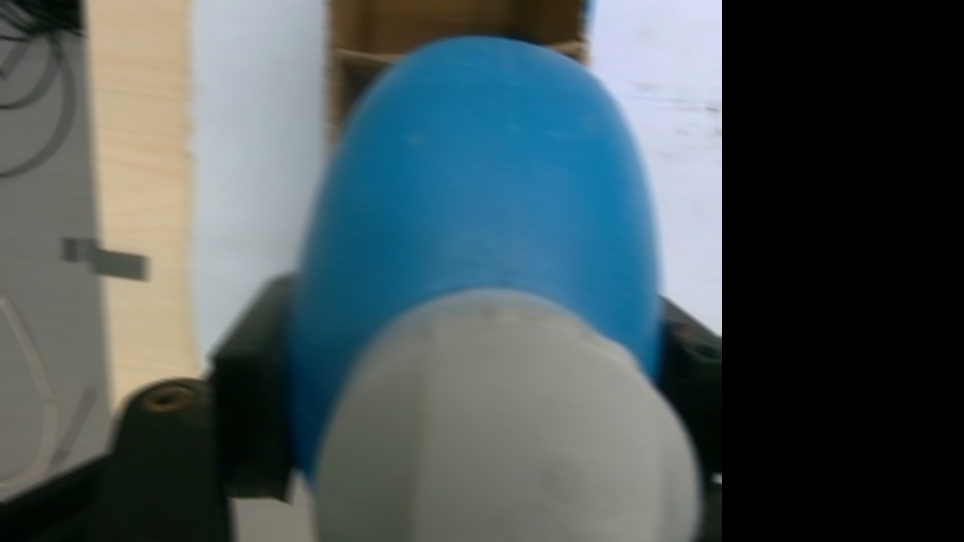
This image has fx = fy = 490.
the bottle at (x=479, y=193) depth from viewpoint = 71 millimetres
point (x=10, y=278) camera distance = 1147 millimetres
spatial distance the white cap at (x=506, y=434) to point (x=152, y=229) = 404 millimetres
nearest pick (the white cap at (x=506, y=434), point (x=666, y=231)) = the white cap at (x=506, y=434)
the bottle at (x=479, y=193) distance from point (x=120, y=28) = 396 millimetres
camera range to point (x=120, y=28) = 374 millimetres
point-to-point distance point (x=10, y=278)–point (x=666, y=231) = 1282 millimetres
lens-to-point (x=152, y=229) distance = 407 millimetres
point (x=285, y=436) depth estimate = 80 millimetres
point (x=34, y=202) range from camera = 1099 millimetres
